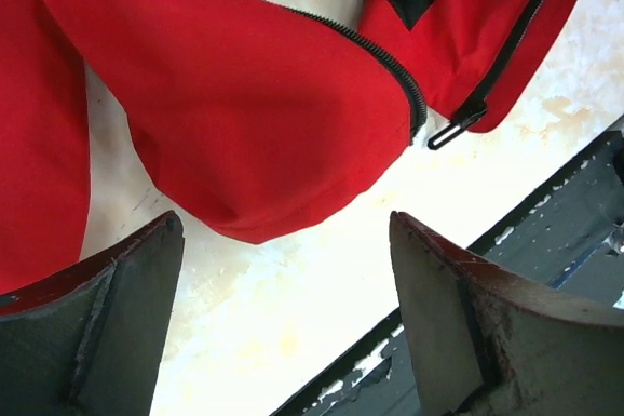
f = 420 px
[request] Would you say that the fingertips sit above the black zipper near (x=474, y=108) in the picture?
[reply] no
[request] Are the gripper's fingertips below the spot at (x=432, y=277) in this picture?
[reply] no
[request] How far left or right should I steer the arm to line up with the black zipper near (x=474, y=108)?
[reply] 110 millimetres right
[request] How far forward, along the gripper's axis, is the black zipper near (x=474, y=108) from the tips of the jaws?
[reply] 106 millimetres
